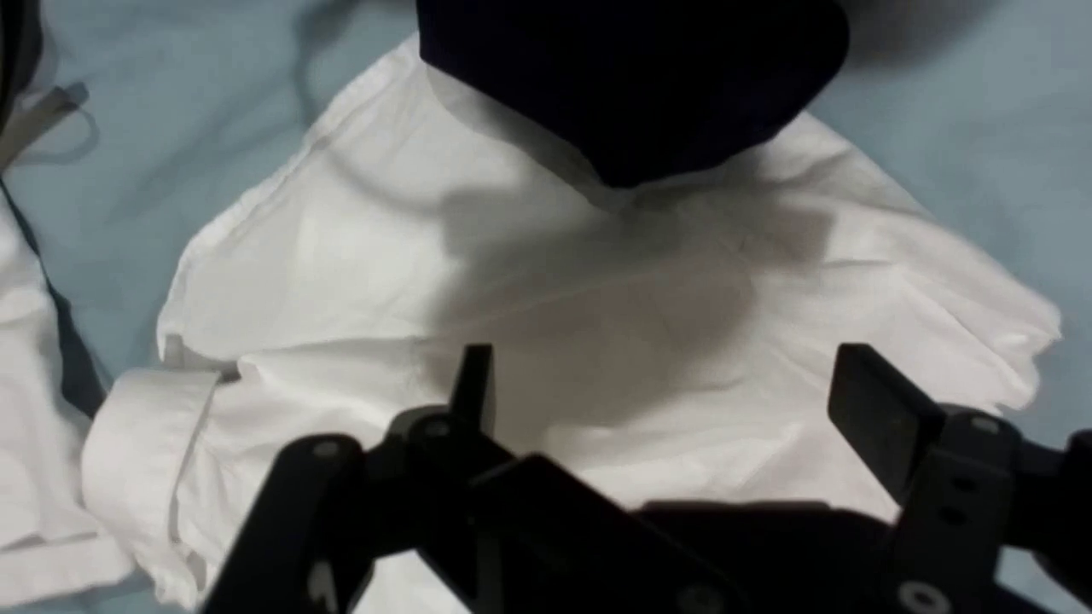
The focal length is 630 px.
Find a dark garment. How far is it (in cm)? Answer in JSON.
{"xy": [665, 82], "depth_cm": 25.5}
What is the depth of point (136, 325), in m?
0.320
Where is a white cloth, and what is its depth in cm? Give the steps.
Pixel: (669, 297)
Opposite edges: (159, 341), (958, 238)
Size in pixels = √((958 - 159)² + (341 - 238)²) = 806 px
Actual size ≈ 36.7 cm
Distance from the camera = focal length · actual size / size in pixels = 630 · 36.7 / 806 = 28.7 cm
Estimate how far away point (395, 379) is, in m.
0.272
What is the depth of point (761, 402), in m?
0.254
